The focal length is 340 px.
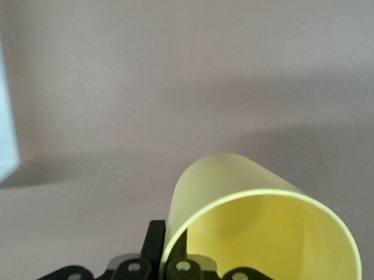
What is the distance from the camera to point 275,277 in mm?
190

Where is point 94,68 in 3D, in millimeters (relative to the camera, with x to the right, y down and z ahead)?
(-86, -67, 317)

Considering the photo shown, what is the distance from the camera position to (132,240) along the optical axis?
13.58 inches

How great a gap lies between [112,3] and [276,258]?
25.2 cm

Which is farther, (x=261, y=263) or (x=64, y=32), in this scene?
(x=64, y=32)

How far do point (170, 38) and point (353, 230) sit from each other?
0.27 metres

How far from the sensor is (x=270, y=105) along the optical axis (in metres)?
0.33

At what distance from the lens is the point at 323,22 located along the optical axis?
1.045 ft

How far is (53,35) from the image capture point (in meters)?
0.31

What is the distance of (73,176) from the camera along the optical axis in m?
0.33

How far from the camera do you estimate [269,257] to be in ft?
0.67

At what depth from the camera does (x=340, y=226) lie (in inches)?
5.67

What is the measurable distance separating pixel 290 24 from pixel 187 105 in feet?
0.41

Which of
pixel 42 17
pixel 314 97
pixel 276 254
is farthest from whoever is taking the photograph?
pixel 314 97

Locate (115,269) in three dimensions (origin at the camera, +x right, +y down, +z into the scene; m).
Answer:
(-0.026, 0.047, 0.125)

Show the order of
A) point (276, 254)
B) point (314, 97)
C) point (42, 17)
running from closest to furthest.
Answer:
point (276, 254)
point (42, 17)
point (314, 97)

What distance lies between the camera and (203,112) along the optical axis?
0.33 m

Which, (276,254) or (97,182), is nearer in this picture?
(276,254)

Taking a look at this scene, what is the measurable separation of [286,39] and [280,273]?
0.22m

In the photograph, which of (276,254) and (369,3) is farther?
(369,3)

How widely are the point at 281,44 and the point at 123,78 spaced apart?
6.02 inches

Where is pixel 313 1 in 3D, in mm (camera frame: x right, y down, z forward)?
(119, -131, 315)

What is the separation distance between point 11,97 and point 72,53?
0.07 meters
